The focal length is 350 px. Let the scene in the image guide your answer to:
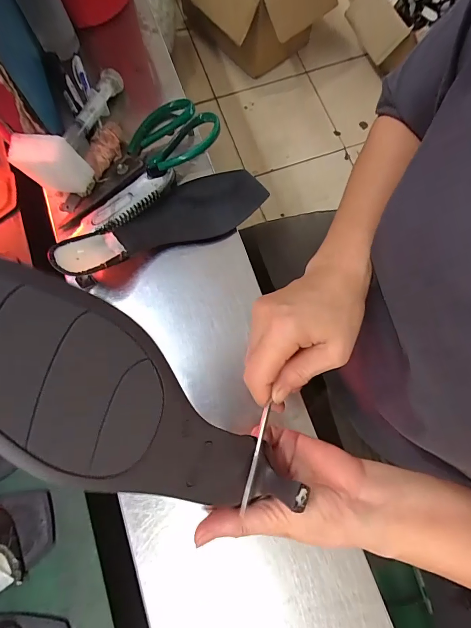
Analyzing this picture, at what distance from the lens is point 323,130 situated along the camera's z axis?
1.431m

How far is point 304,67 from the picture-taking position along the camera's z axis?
4.872 feet

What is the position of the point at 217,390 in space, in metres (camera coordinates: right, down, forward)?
(-0.018, 0.077, 0.357)

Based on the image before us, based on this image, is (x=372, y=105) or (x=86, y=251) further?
(x=372, y=105)

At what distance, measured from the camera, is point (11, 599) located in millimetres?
326

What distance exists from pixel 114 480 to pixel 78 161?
1.053ft

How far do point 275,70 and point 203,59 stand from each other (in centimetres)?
35.2

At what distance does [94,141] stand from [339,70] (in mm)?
1506

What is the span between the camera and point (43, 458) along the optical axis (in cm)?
16.3

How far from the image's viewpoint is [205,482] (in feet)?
0.698

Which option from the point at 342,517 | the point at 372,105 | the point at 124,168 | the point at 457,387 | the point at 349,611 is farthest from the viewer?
the point at 372,105

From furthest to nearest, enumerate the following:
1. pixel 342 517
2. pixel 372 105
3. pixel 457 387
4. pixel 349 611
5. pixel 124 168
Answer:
pixel 372 105, pixel 124 168, pixel 349 611, pixel 342 517, pixel 457 387

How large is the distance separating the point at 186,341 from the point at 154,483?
0.186 metres

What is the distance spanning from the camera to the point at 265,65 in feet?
4.797

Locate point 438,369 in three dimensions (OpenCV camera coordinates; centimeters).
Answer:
(12.7, 3.5, 22.0)

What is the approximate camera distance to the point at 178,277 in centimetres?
38.9

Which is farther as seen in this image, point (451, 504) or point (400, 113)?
point (400, 113)

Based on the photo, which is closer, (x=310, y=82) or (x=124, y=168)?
(x=124, y=168)

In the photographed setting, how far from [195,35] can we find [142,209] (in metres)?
1.721

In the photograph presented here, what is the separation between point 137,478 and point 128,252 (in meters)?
0.248

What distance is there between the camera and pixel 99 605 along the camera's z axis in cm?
33.1

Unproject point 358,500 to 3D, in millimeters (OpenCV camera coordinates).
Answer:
(84, 129, 243)

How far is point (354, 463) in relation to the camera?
262 mm
